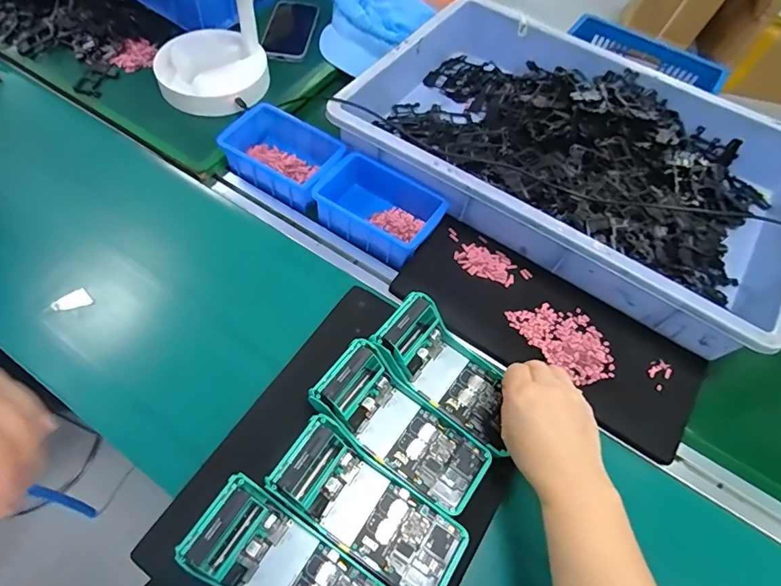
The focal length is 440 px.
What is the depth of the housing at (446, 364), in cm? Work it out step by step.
Opposite edges: (381, 326), (507, 455)
Physical span ≈ 17.8 cm
Span in pixels = √((507 − 381)² + (455 − 326)²) = 180 px
Depth = focal length × physical span ÷ span in pixels = 440 × 17.8 ÷ 180 = 43.5 cm
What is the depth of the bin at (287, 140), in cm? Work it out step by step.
Opposite edges: (228, 125), (321, 179)
Physical span ≈ 14.6 cm
Span in pixels = √((321 − 228)² + (179 − 125)²) = 108 px
Depth = focal length × physical span ÷ span in pixels = 440 × 14.6 ÷ 108 = 59.5 cm
